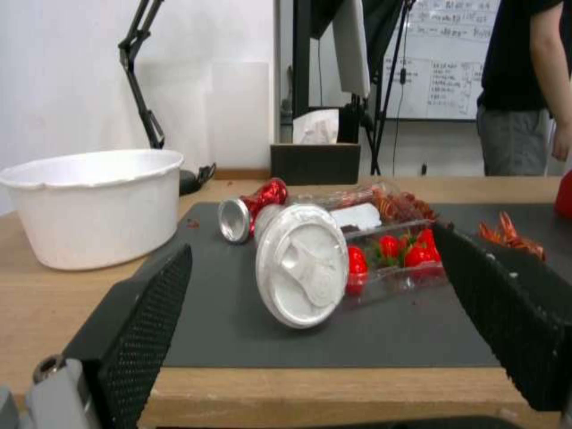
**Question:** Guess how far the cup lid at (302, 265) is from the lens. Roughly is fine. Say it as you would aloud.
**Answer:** Twenty-seven centimetres

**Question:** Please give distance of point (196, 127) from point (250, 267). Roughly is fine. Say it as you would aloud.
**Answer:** Fifty-four centimetres

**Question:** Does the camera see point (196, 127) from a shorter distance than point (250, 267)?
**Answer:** No

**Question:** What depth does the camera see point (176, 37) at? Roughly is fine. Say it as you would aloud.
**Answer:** Seventy-eight centimetres

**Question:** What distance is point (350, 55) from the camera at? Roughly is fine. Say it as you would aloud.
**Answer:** One hundred thirty-four centimetres

